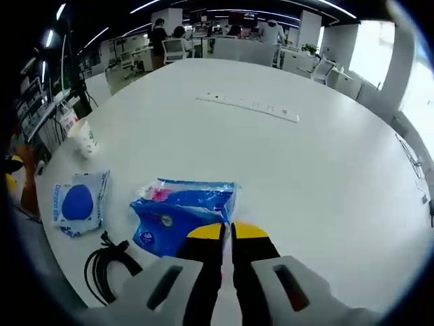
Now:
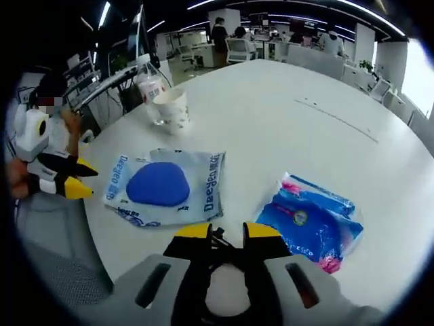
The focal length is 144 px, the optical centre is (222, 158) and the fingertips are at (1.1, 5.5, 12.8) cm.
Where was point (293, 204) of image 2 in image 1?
[155, 209]
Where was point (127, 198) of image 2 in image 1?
[64, 218]
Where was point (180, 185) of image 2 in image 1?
[87, 201]
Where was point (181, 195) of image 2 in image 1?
[88, 209]
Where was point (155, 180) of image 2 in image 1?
[75, 201]
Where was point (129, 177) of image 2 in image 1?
[62, 201]
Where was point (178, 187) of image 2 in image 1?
[86, 203]
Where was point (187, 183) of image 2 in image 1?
[92, 198]
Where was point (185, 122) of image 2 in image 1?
[92, 147]
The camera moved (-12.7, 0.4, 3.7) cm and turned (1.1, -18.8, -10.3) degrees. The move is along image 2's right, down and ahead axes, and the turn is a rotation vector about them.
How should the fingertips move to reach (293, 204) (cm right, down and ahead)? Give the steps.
In image 1: (155, 209)
Lens distortion: too large to triangulate
Depth ≈ 14.0 cm
Right of the camera ≈ 7.9 cm
Down from the camera ≈ 5.1 cm
Offset = (right, down, depth) - fingertips = (7.9, 5.1, 14.0) - (1.1, 5.5, 12.8) = (6.8, -0.4, 1.2) cm
Would the fingertips close on that exact spot? no
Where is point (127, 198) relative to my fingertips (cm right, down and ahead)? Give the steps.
In image 1: (64, 218)
Lens distortion: too large to triangulate
Depth ≈ 18.3 cm
Right of the camera ≈ -14.9 cm
Down from the camera ≈ 6.2 cm
Offset = (right, down, depth) - fingertips = (-14.9, 6.2, 18.3) - (1.1, 5.5, 12.8) = (-16.0, 0.7, 5.5) cm
Would the fingertips close on that exact spot? no
